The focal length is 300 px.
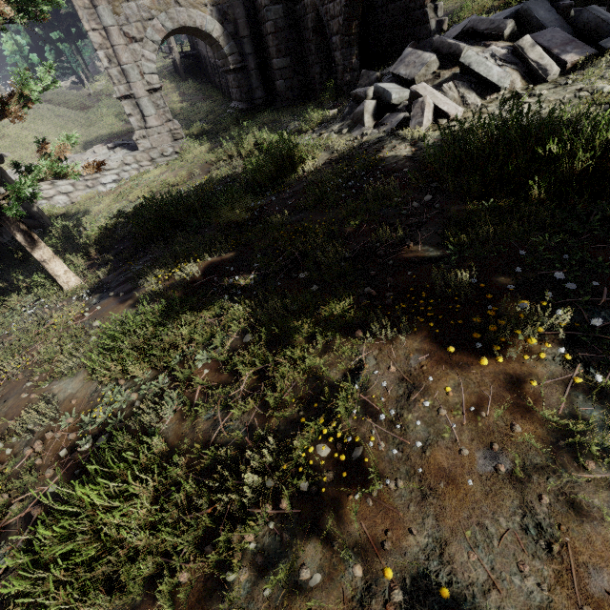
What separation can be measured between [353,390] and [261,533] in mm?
1115

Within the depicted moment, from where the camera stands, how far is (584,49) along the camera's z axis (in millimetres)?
5777

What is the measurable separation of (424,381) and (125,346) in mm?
3155

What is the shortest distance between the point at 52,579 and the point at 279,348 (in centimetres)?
216

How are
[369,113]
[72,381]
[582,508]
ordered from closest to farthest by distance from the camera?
[582,508], [72,381], [369,113]

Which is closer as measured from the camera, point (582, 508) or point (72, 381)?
point (582, 508)

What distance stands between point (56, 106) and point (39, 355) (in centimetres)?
3198

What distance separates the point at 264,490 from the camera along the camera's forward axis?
2.14 meters

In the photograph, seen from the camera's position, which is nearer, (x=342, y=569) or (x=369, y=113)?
(x=342, y=569)

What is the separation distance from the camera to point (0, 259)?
11.6 m

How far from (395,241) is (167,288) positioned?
3341 mm

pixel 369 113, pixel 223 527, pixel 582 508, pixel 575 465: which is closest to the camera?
pixel 582 508

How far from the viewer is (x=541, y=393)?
1950mm

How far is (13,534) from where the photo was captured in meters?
2.63

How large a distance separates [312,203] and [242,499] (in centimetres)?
436

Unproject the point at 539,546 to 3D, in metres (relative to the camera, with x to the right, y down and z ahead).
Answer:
(1.14, 1.18, 1.48)

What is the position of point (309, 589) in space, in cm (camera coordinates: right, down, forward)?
(2, 153, 164)

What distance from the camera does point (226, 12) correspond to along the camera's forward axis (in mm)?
14023

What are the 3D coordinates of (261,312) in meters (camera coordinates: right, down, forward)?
(-0.48, 0.08, 3.38)

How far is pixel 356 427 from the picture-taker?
7.16 ft

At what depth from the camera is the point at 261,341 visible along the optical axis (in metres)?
3.29

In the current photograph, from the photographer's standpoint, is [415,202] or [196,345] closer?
[196,345]

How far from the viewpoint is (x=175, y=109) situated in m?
24.2
